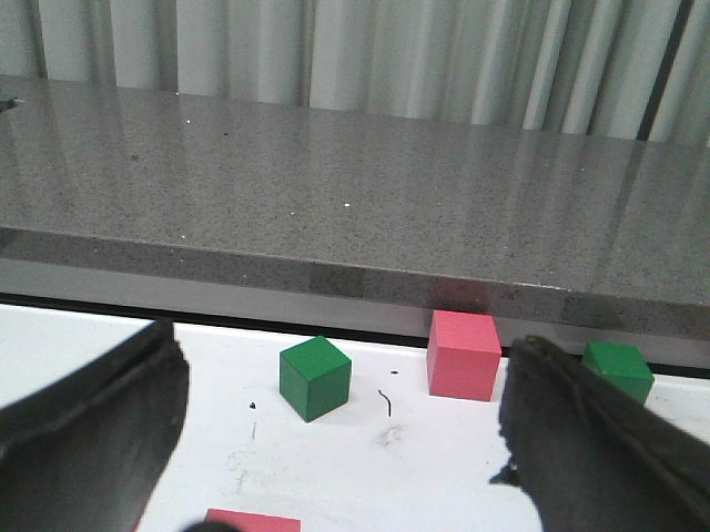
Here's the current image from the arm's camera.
Would the surface at 676,83 be more than 58 cm from the camera in this shot?
A) No
B) Yes

B

The surface at 590,308: more than 40 cm from the lens or not?
A) No
B) Yes

B

The surface at 93,149 closer than the surface at 447,41?
A) No
B) Yes

B

Work out how far the surface at 541,82 is from the camera's viewpoint.
A) 65.5 cm
B) 173.9 cm
C) 106.7 cm

C

